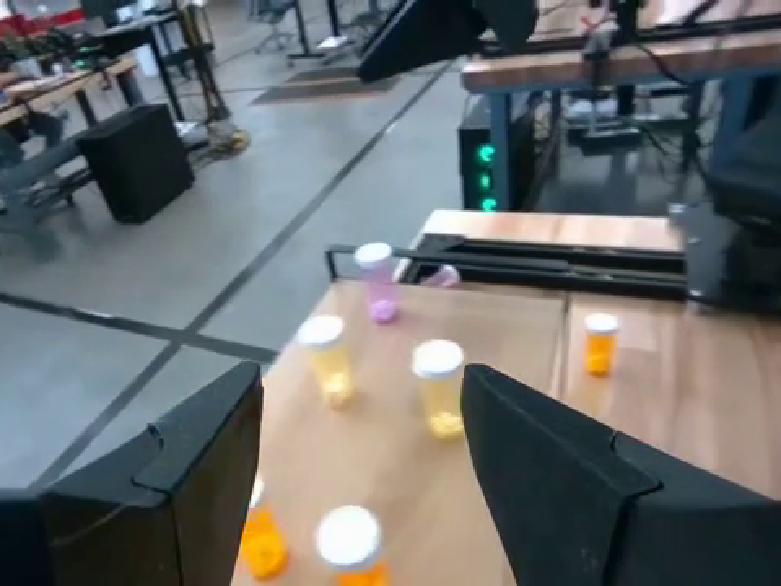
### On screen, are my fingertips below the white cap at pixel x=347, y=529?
no

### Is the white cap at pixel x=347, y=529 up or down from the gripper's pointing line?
down

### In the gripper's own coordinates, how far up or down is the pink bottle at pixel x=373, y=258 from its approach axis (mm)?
down by 51

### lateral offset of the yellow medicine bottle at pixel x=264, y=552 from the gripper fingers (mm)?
left by 41

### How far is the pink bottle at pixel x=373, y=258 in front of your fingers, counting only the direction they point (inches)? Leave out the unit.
11.0

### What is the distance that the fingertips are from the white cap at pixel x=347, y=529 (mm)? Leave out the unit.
136

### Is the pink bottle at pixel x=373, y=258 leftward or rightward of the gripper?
right

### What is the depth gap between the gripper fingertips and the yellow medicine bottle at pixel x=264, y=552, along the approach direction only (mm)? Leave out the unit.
109

